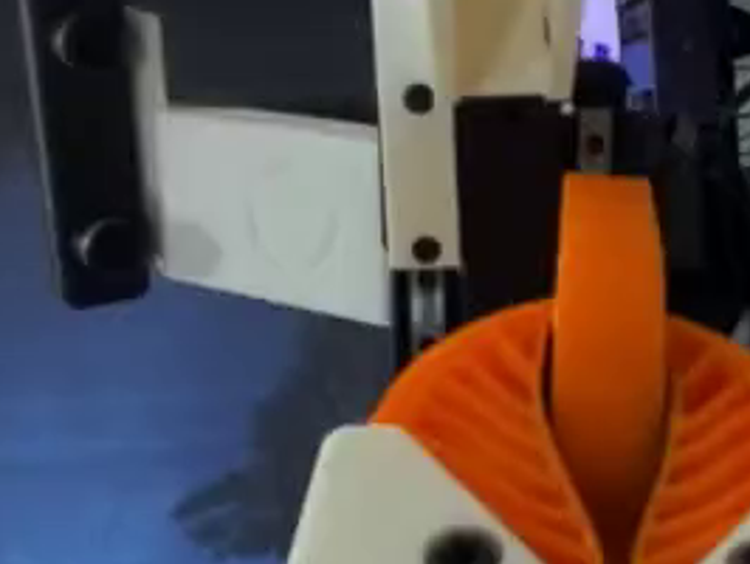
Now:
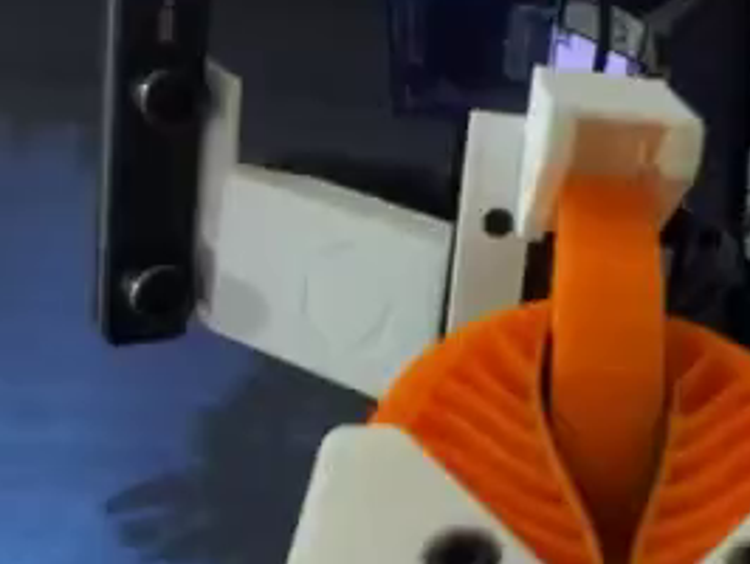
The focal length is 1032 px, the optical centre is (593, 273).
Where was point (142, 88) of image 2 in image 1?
[58, 38]
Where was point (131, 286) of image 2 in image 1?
[80, 243]
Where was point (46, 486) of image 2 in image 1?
[104, 493]
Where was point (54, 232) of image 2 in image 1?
hidden
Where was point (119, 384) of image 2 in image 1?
[160, 387]
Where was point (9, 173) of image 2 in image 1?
[24, 194]
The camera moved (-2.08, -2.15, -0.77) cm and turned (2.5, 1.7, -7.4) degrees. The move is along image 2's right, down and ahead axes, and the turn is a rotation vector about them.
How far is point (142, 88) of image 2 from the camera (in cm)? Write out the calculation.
In image 1: (58, 38)
Lens distortion: small
Without the rotation = (58, 38) rotated by (-2.5, -1.7, 7.4) degrees = (57, 13)
Parallax in x = 57 - 142 = -85 px
Pixels from centre = 57 - 593 = -536 px
Depth = (focal length * move right - pixels from centre * move ahead) / parallax = (1032 * (-2.08) - (-536) * (-0.77)) / (-85) = (-2146.56 - 412.72) / (-85) = -2559.28 / (-85) = 30.1 cm
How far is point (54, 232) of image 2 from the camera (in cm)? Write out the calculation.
In image 1: hidden, so can't triangulate
Depth by eye: about 249.5 cm
